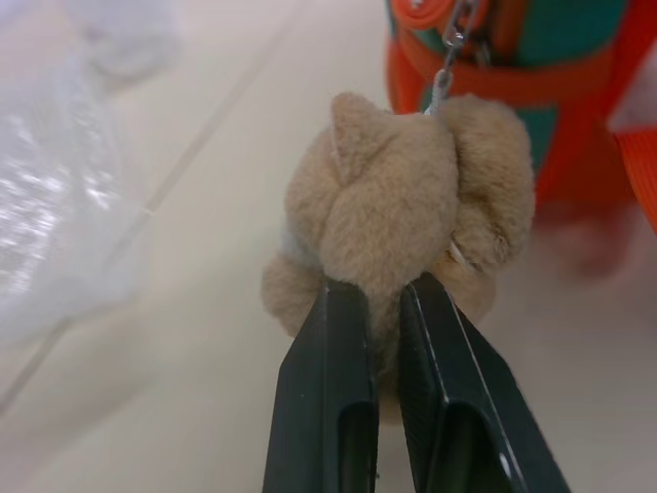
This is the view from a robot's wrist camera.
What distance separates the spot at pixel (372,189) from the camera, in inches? 3 in.
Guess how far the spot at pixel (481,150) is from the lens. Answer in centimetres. 9 cm.
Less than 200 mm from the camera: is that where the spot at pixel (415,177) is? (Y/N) Y.
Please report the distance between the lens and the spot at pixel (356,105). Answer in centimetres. 9 cm.
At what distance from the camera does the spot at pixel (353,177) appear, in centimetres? 9 cm.
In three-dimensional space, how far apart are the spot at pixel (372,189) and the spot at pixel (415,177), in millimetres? 9 mm.
